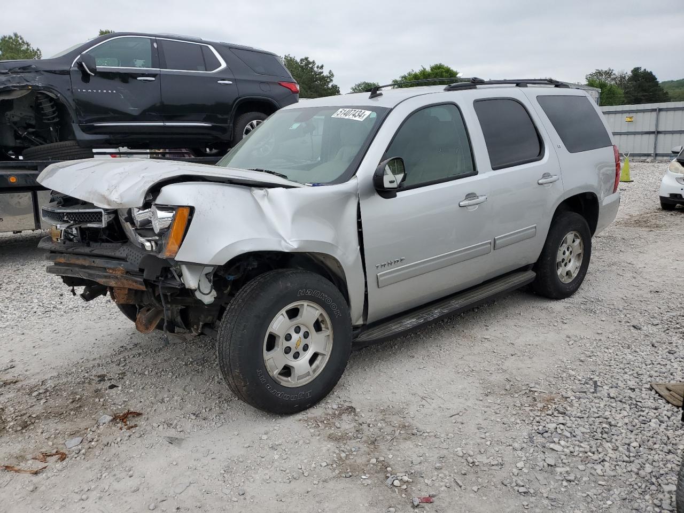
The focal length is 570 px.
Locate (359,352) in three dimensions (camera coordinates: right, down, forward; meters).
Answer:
(0.13, 0.71, 4.23)

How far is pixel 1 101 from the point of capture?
704 cm

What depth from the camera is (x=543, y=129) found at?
15.8 feet

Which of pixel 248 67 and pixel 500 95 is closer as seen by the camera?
pixel 500 95

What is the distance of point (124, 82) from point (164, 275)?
5.54 m

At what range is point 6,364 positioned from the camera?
417cm

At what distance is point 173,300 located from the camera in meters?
3.24

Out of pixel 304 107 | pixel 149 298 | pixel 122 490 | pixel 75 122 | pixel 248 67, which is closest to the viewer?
pixel 122 490

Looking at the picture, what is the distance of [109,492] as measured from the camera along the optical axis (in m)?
2.70

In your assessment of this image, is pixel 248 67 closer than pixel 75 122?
No

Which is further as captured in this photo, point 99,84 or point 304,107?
point 99,84

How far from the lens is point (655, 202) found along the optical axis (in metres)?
11.4

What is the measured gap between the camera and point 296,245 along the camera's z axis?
3135 millimetres

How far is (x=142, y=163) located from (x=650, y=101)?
177 ft

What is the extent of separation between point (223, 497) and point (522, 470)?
144cm

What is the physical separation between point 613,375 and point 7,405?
12.7 ft

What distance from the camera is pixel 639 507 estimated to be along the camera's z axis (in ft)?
8.26

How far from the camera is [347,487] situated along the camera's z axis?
107 inches

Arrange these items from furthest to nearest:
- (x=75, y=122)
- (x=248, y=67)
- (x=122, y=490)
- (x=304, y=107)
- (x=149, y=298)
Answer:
1. (x=248, y=67)
2. (x=75, y=122)
3. (x=304, y=107)
4. (x=149, y=298)
5. (x=122, y=490)

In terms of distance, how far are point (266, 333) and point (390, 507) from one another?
3.56ft

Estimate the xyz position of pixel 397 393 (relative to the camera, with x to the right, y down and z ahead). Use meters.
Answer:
(0.35, 0.86, 3.60)

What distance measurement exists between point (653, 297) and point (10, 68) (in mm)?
7426

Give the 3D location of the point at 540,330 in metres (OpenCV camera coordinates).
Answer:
(1.59, 0.59, 4.58)
